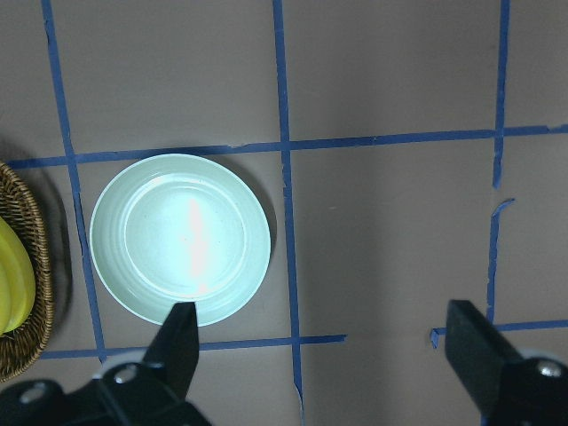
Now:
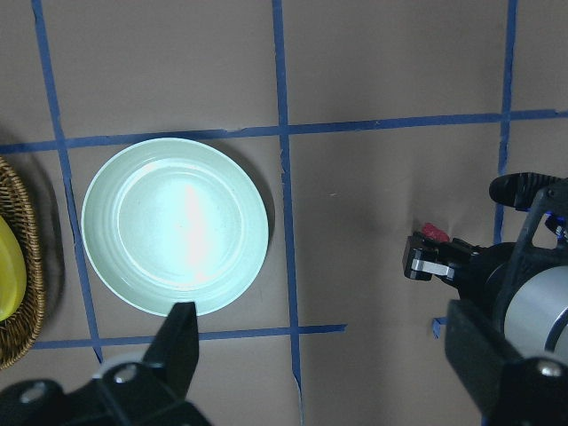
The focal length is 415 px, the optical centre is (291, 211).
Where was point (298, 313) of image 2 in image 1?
[299, 324]
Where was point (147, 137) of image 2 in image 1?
[154, 152]
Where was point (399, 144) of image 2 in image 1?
[397, 159]
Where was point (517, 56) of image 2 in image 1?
[510, 75]
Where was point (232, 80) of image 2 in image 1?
[236, 98]
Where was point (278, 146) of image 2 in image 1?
[279, 162]
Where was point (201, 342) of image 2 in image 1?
[205, 351]
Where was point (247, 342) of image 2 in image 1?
[249, 352]
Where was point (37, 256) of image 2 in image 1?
[47, 268]
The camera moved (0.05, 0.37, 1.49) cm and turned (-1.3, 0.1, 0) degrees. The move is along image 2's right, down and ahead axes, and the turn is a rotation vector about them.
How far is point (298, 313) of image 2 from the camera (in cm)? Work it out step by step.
Match in image 1: (299, 324)
Lens distortion: small
With the camera's turn undone = (299, 324) rotated by (1.3, -0.1, 0) degrees = (298, 314)
Disparity in y = 314 - 313 = 1 px, too small to triangulate
Depth by eye ≈ 49.2 cm
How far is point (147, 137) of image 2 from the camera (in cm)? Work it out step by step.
Match in image 1: (154, 152)
Lens distortion: small
With the camera's turn undone = (154, 152) rotated by (1.3, -0.1, 0) degrees = (153, 142)
Disparity in x = 153 - 147 = 6 px, too small to triangulate
Depth by eye ≈ 44.0 cm
